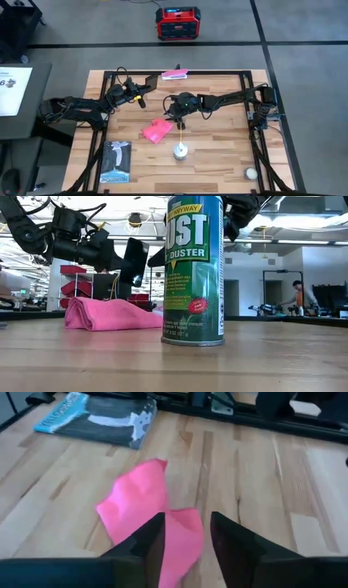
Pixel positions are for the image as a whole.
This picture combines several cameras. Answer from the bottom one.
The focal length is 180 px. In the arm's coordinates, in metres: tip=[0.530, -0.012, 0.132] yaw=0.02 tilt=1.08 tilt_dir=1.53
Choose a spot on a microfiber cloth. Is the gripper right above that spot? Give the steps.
Microfiber cloth: pixel (136, 501)
Spot straight below the gripper: (173, 572)
Gap right in the picture: about -0.048 m
Gap up in the picture: about 0.075 m
Picture right, in the arm's axes = (cos(yaw), sin(yaw)) = (cos(0.02), sin(0.02)) = (1.000, 0.020)
Picture up, in the arm's axes = (-sin(yaw), cos(yaw)) = (-0.020, 1.000)
Move = gap right * picture right + gap up * picture up = -0.048 * (1.000, 0.020) + 0.075 * (-0.020, 1.000) = (-0.050, 0.074) m
Target = tip + move = (0.530, -0.012) + (-0.050, 0.074) = (0.480, 0.062) m
Length of the move = sqrt((-0.050)^2 + 0.074^2) = 0.089 m
Lined up (within 0.02 m)? 0.089 >= 0.02, so no
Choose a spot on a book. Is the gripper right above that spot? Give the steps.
Book: pixel (96, 419)
Spot straight below the gripper: (173, 572)
Gap right in the picture: about -0.166 m
Gap up in the picture: about 0.304 m
Picture right, in the arm's axes = (cos(yaw), sin(yaw)) = (cos(0.02), sin(0.02)) = (1.000, 0.020)
Picture up, in the arm's axes = (-sin(yaw), cos(yaw)) = (-0.020, 1.000)
Move = gap right * picture right + gap up * picture up = -0.166 * (1.000, 0.020) + 0.304 * (-0.020, 1.000) = (-0.172, 0.301) m
Target = tip + move = (0.530, -0.012) + (-0.172, 0.301) = (0.358, 0.289) m
Length of the move = sqrt((-0.172)^2 + 0.301^2) = 0.347 m
Lined up (within 0.02 m)? 0.347 >= 0.02, so no
